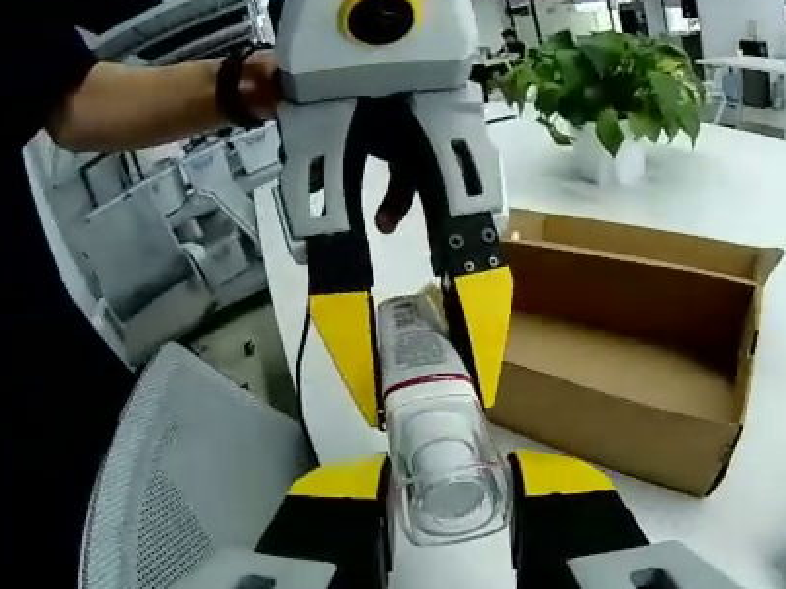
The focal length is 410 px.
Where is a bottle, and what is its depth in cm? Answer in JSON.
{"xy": [445, 488], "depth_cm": 8.2}
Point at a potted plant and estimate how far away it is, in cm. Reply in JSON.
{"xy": [615, 88], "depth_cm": 57.9}
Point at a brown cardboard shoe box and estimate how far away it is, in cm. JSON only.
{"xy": [625, 342], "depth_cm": 38.1}
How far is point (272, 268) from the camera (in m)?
0.76
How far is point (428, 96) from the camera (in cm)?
15.5
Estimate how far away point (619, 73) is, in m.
0.56
